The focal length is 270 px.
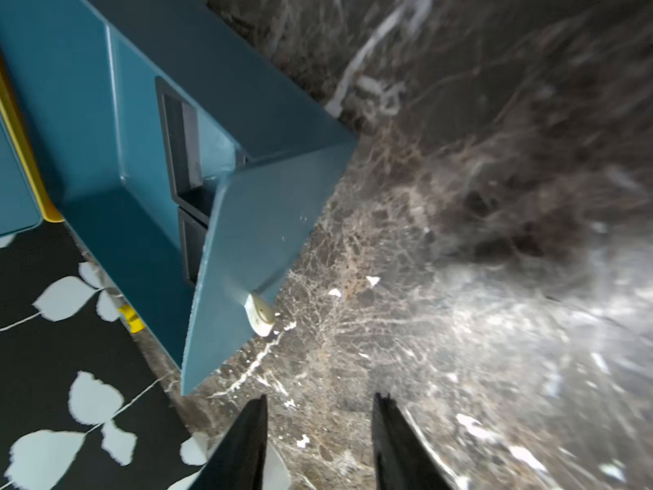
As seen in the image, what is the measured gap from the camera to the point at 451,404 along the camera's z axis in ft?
0.456

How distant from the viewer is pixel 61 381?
49.5 centimetres

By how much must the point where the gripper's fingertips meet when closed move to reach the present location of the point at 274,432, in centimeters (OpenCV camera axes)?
(-5.3, 13.6, 19.7)

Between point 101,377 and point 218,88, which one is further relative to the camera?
point 101,377

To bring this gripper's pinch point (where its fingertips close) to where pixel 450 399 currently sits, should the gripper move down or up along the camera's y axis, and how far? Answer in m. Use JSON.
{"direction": "down", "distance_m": 0.019}

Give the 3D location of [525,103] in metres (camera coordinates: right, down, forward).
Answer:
(0.059, -0.039, 0.085)

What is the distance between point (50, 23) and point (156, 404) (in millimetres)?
635

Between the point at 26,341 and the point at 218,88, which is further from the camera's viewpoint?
the point at 26,341

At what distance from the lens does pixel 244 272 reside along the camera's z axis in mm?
117

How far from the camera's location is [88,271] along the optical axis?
577 mm

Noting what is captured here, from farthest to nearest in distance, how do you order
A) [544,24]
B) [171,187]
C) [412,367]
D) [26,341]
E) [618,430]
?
[26,341], [171,187], [412,367], [618,430], [544,24]

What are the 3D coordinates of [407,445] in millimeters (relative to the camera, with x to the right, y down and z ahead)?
(20, 47, 69)

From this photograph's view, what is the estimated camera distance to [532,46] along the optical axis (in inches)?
3.13

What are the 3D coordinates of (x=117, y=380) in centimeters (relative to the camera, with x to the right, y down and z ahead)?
(-43.3, 26.1, 54.4)

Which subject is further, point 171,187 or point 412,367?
point 171,187

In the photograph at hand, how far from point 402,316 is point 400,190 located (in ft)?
0.195

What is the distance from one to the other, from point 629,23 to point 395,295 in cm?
10.5

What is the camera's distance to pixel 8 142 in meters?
0.169

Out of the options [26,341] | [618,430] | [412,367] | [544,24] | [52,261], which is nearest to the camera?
[544,24]

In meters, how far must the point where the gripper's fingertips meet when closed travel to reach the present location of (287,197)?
0.070

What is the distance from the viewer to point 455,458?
150mm

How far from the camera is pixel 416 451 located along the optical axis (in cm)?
6.7

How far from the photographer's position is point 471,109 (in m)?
0.092

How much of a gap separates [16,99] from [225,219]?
0.207 m

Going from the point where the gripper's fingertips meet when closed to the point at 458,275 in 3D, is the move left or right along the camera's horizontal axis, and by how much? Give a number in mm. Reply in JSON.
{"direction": "right", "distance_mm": 57}

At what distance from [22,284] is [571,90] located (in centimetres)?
79.3
